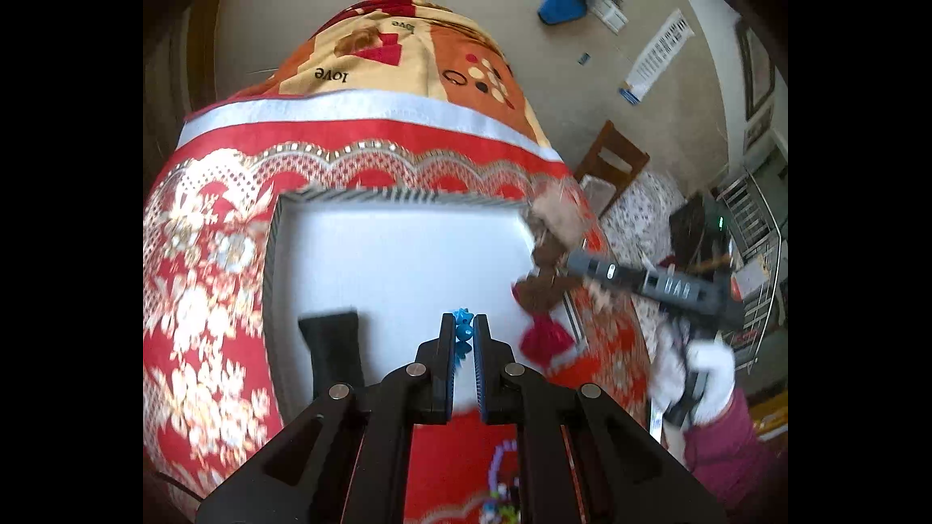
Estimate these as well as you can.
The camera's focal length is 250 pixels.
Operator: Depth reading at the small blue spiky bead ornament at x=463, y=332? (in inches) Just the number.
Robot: 5.3
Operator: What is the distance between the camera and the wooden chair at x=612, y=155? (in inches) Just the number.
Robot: 33.0
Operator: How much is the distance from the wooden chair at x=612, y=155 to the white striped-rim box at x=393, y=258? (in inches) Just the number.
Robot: 40.4
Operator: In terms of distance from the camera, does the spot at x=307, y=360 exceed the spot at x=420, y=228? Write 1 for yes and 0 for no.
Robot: 0
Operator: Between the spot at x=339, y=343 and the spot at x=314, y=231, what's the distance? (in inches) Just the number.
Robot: 5.1
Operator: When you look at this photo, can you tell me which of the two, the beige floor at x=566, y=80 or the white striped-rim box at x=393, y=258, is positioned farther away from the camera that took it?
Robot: beige floor
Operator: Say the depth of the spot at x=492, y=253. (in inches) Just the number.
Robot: 12.6
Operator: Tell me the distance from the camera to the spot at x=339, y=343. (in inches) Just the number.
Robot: 6.6
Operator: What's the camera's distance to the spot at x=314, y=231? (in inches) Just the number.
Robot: 9.0
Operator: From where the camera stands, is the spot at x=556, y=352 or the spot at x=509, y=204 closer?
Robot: spot at x=556, y=352
